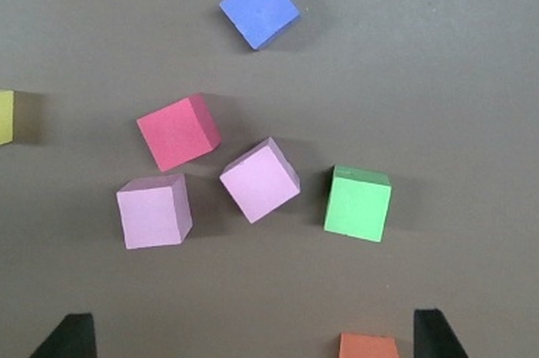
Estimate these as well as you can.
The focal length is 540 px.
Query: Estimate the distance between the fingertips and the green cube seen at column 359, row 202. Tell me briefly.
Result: 405 mm in a straight line.
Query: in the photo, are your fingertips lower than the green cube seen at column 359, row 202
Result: Yes.
